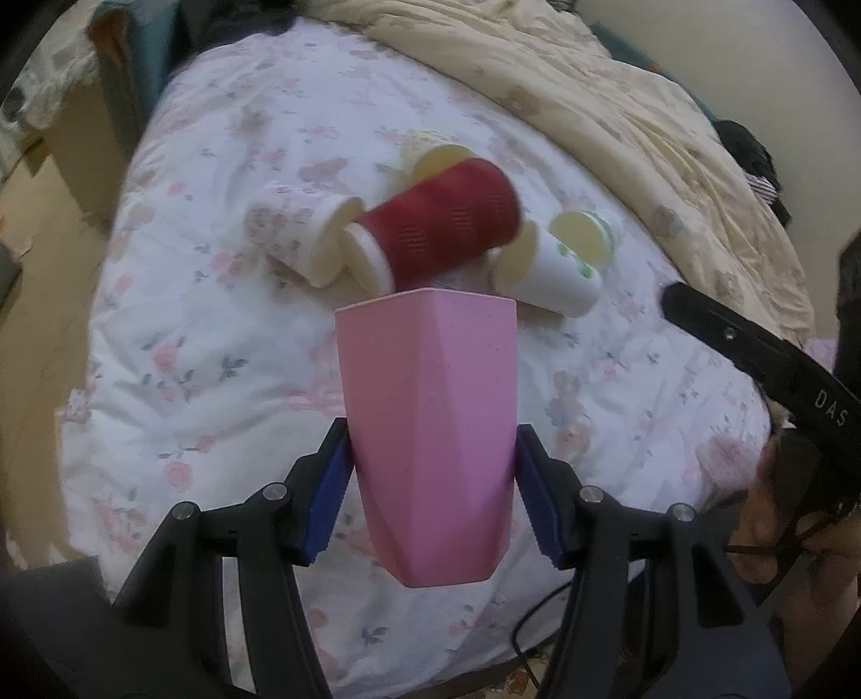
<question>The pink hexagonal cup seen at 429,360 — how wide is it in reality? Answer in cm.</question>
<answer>Approximately 5.3 cm.</answer>
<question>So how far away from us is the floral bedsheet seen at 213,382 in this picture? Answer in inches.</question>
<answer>It's about 7.3 in away.</answer>
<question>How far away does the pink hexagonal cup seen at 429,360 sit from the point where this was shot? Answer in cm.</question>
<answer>8.8 cm from the camera.</answer>
